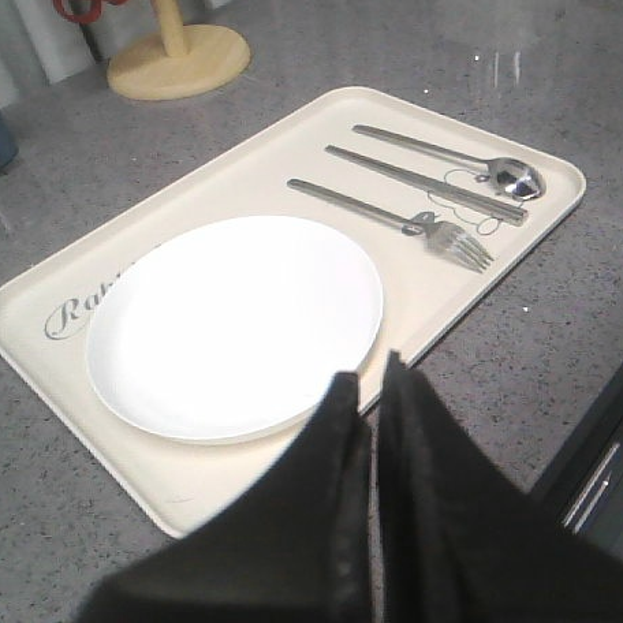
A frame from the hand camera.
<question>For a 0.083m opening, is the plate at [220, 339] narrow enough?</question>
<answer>Nope</answer>
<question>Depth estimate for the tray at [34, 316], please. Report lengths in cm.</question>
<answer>Around 46.2cm.</answer>
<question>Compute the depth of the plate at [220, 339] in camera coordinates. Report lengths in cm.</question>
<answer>Approximately 42.6cm.</answer>
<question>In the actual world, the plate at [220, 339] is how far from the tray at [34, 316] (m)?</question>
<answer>About 0.140m, straight-line.</answer>
